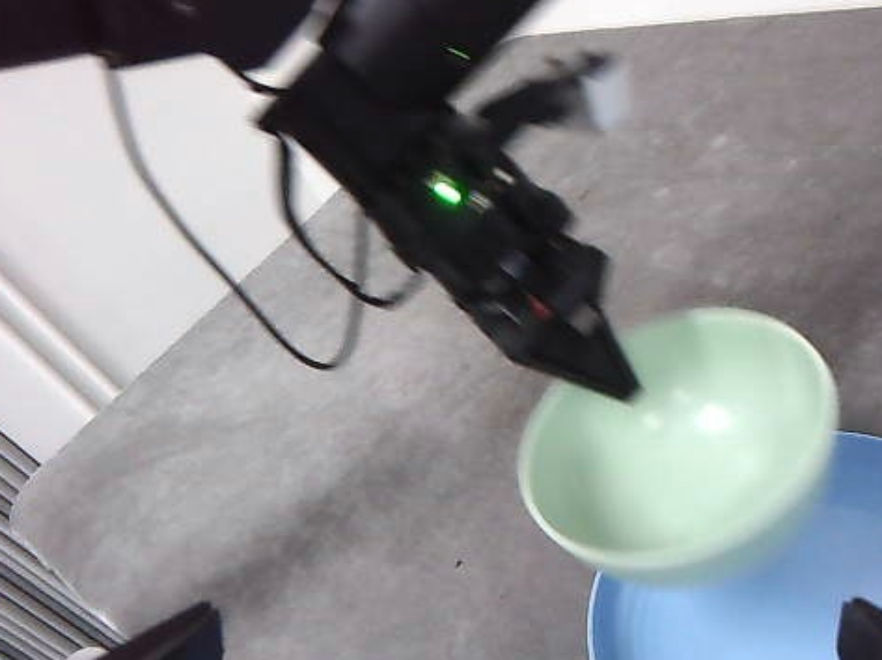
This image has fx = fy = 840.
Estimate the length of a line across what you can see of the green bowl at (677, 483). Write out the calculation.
Actual span ~ 13.3 cm
Opposite edges: (555, 540), (823, 360)
Span in the image = sqrt((823 - 555)**2 + (540 - 360)**2) = 323 px
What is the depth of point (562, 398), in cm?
40.5
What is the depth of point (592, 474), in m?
0.401
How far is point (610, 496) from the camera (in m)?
0.400
